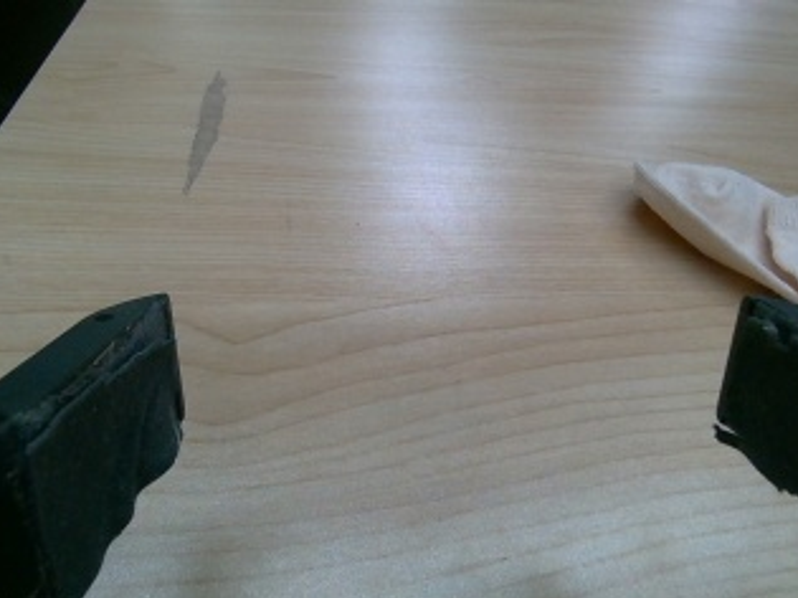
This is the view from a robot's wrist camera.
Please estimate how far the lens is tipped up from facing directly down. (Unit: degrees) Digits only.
44

